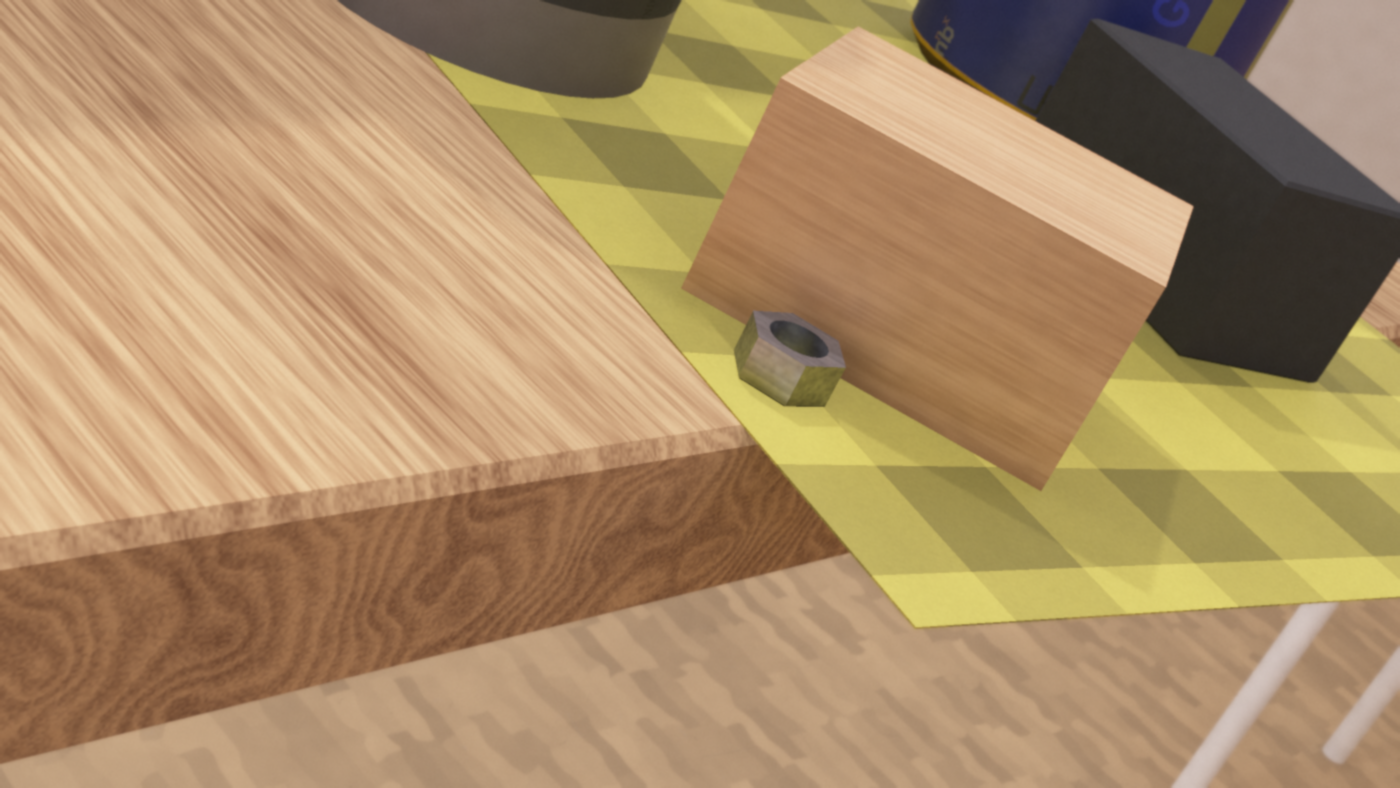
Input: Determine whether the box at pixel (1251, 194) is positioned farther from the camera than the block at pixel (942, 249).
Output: Yes.
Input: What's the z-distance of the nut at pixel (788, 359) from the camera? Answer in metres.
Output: Close to 0.249 m.
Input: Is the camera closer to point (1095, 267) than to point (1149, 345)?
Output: Yes.
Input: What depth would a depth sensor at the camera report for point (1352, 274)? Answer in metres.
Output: Maybe 0.335 m.
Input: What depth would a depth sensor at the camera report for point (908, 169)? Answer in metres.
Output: It's about 0.253 m away.
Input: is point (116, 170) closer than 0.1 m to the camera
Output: No.
